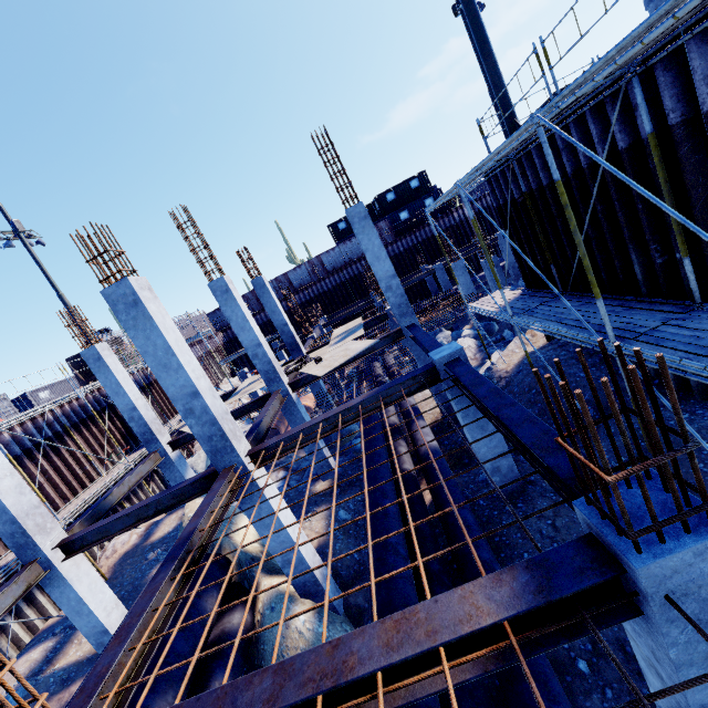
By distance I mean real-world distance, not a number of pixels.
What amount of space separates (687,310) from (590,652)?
5.52 meters

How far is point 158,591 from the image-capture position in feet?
14.3

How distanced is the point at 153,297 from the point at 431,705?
7610 millimetres

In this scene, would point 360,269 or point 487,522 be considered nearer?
point 487,522

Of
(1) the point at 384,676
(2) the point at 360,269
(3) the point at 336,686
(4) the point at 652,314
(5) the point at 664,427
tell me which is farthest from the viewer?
(2) the point at 360,269

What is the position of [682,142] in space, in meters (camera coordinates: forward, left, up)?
(5.16, -4.78, 3.09)

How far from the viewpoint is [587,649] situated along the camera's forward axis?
4805 mm

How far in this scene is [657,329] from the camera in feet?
19.6

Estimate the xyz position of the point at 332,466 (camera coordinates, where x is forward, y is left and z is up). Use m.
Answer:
(12.92, 0.79, -4.10)

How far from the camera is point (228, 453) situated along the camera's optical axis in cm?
729

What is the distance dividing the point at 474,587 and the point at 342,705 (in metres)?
1.29

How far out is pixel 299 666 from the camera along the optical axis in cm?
260

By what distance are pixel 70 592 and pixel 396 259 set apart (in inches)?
1291

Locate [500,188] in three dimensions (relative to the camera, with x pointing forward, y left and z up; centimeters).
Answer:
(1080, -447, 504)

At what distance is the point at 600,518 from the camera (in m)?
2.38

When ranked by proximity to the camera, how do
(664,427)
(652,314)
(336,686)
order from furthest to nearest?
1. (652,314)
2. (336,686)
3. (664,427)

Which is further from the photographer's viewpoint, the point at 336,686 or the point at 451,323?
the point at 451,323

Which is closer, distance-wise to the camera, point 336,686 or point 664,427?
point 664,427

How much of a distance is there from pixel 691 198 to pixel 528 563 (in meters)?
6.22

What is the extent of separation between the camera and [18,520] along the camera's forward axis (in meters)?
7.59

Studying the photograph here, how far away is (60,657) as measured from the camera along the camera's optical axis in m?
9.92

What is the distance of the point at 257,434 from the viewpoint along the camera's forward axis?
30.1 feet

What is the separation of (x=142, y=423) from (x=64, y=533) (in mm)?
4552
